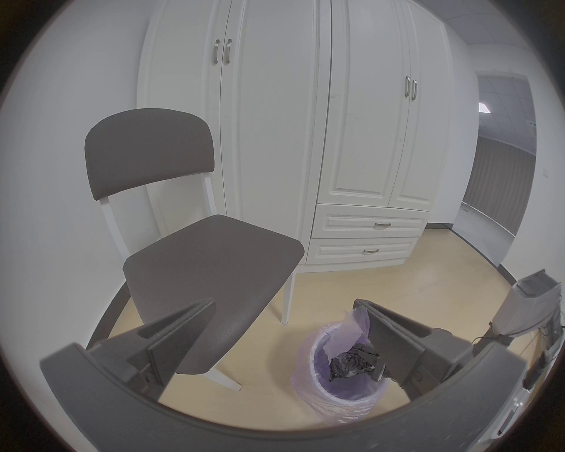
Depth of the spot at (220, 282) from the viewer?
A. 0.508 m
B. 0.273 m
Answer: B
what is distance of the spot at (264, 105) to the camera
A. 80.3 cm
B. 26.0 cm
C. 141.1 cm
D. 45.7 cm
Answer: D
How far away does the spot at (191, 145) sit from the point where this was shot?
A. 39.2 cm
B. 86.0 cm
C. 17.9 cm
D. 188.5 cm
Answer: A
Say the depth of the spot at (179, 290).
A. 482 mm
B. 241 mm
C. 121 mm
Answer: B
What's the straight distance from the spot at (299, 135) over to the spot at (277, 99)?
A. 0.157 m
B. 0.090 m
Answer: A
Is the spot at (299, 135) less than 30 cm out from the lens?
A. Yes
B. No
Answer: B
